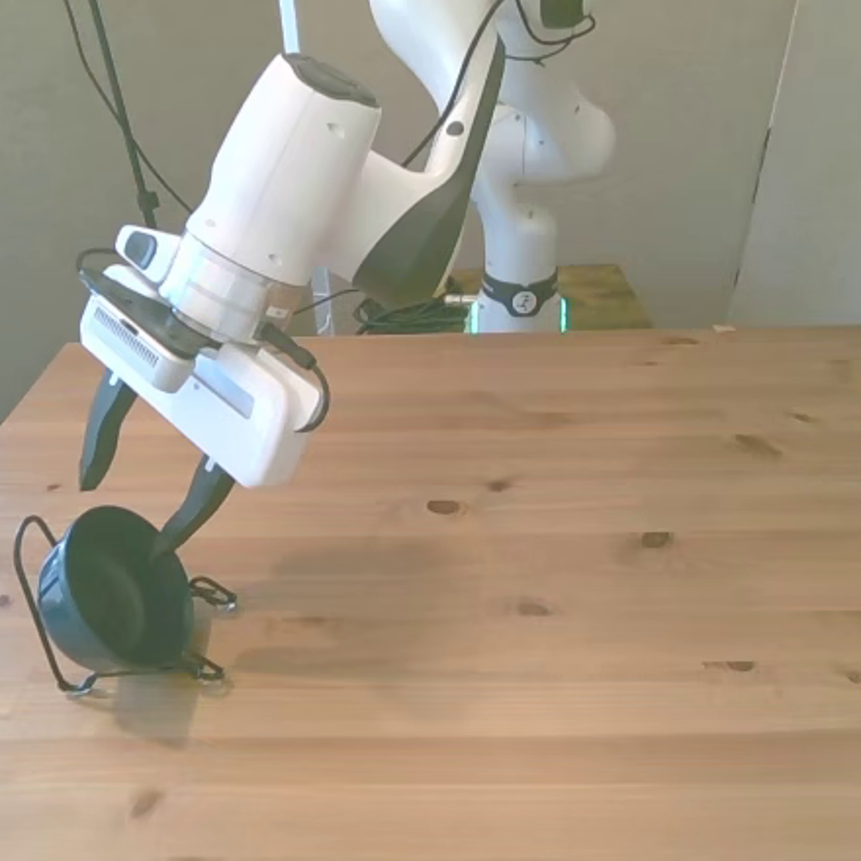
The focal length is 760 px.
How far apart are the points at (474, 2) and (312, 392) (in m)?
0.356
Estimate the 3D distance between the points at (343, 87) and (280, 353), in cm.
16.8
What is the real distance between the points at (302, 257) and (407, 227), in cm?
9.0
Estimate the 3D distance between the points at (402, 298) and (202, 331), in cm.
15.3
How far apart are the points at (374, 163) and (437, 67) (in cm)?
13.5
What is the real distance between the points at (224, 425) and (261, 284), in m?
0.095
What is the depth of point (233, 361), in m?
0.494
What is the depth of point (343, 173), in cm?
47.1
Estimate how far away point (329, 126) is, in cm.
45.2
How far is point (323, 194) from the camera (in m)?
0.469
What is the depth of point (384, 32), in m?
0.655
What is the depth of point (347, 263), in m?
0.561
